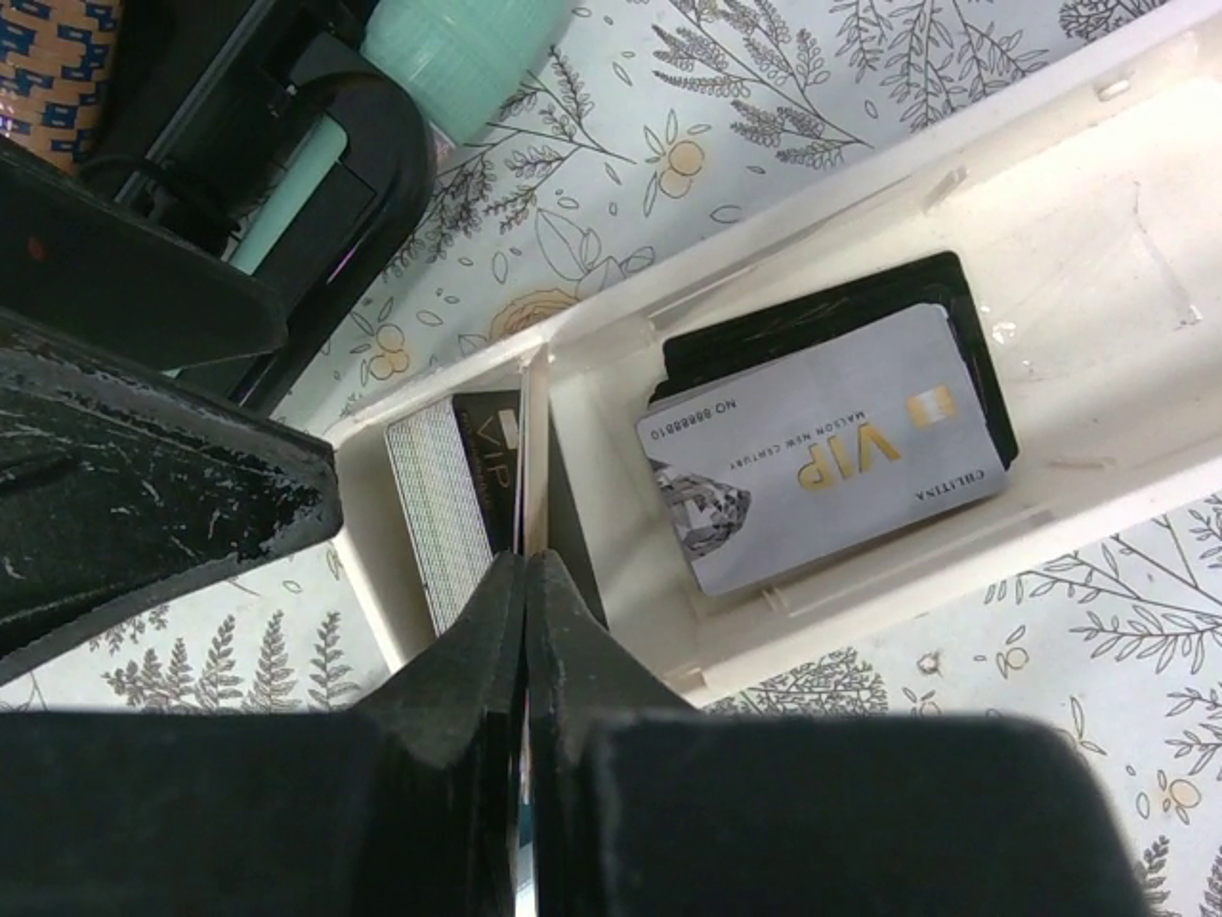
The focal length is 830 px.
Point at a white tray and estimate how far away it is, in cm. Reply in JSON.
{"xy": [1121, 190], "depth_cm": 22.4}
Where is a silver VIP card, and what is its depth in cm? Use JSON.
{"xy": [829, 447], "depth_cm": 22.5}
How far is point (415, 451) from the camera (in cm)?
20.8
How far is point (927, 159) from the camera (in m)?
0.180
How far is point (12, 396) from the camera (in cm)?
9.4
